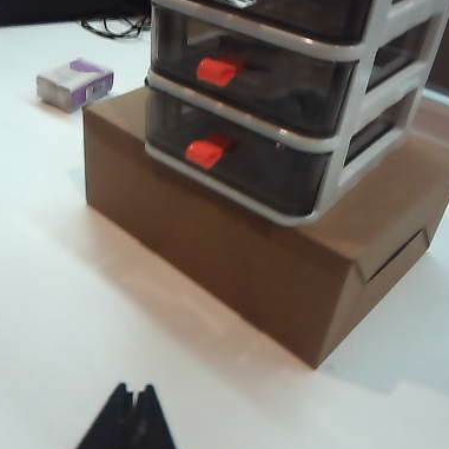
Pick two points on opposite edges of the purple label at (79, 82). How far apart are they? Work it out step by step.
Actual size ≈ 8.7 cm
Endpoints: (40, 99), (111, 70)
Apparent size = √((111 − 40)² + (99 − 70)²) = 77 px
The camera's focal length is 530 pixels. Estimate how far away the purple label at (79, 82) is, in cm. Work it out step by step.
Distance = focal length × actual size / apparent size = 530 × 8.7 / 77 = 59.9 cm
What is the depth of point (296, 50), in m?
0.259
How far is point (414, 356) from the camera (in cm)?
35.4
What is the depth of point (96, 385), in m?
0.319
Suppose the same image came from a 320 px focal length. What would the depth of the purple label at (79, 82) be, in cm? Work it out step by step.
Distance = focal length × actual size / apparent size = 320 × 8.7 / 77 = 36.2 cm
